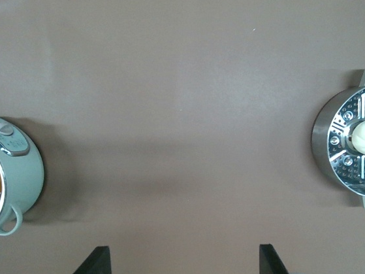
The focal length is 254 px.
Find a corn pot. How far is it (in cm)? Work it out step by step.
Position in the image: (15, 176)
Edge pixels: (18, 128), (18, 227)
Size in pixels = 227 − 128 = 99 px
Real size ≈ 20.7 cm
Distance from the camera = focal length × real size ÷ size in pixels = 254 × 20.7 ÷ 99 = 53.1 cm
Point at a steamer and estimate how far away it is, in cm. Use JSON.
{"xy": [364, 146], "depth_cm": 54.7}
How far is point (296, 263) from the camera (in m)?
0.633
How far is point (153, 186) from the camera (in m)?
0.606
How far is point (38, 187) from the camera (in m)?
0.573
